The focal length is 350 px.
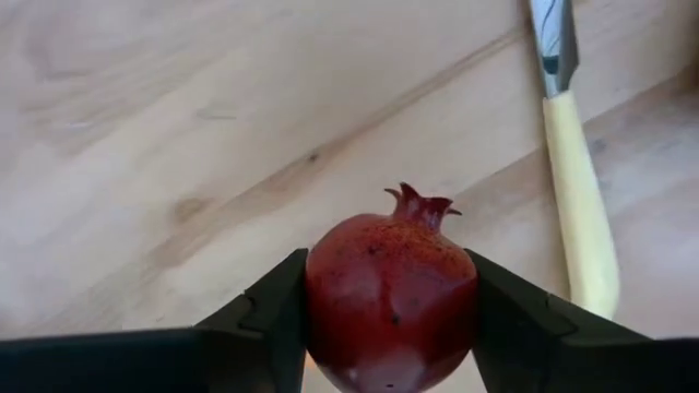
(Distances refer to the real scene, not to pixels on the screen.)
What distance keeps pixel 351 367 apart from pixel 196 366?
0.048 m

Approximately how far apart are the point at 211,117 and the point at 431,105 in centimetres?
8.4

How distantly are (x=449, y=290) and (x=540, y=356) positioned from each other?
2.1 cm

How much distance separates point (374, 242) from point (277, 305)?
2.6 centimetres

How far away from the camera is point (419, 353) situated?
75 millimetres

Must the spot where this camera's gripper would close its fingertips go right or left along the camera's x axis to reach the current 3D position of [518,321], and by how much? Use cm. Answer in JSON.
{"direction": "right", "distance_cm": 2.2}

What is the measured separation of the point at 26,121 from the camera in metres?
0.132

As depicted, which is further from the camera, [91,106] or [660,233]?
[660,233]

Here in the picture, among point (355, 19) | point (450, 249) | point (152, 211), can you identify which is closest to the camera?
point (450, 249)

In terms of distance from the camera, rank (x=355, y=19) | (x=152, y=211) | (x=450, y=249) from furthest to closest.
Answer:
(x=152, y=211) → (x=355, y=19) → (x=450, y=249)

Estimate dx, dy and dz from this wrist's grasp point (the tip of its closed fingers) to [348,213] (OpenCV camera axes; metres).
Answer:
(-0.011, -0.013, 0.040)

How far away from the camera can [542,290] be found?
0.075m

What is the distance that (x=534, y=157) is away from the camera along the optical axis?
0.466 feet

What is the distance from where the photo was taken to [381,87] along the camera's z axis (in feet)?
0.429

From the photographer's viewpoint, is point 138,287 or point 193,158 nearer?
point 193,158

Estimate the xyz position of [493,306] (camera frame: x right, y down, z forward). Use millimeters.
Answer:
(31, 24, 78)

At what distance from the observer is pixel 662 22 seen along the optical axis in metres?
0.125

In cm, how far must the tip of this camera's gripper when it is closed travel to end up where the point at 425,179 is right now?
4.9

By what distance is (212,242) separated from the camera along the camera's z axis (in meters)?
0.153

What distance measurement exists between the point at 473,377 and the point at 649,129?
0.143m

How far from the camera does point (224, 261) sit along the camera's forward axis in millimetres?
156

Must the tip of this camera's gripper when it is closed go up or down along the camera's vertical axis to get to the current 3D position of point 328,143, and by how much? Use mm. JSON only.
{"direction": "up", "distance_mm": 41}

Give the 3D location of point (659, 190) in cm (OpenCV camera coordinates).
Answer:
(13.1, -0.4, 14.9)

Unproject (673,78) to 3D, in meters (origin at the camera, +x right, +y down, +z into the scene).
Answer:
(0.121, -0.046, 0.132)

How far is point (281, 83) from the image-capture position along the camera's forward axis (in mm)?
129

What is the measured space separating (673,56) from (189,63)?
0.581ft

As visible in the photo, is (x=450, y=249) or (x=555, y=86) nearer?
(x=450, y=249)
